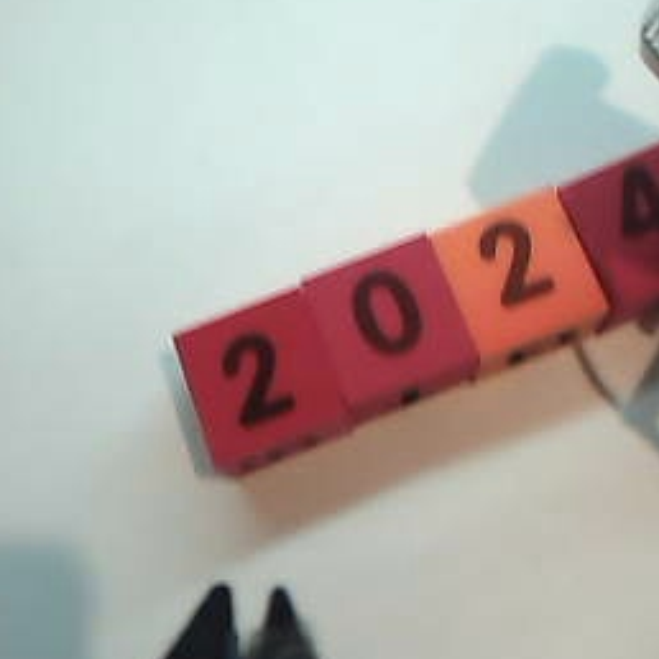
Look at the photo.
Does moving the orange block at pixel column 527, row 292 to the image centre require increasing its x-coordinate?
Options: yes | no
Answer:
no
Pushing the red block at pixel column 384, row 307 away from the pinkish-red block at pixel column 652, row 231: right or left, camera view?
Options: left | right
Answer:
left
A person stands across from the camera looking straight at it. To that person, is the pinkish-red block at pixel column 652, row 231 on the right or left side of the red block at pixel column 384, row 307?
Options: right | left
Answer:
left
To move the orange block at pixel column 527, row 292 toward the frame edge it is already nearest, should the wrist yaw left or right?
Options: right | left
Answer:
left
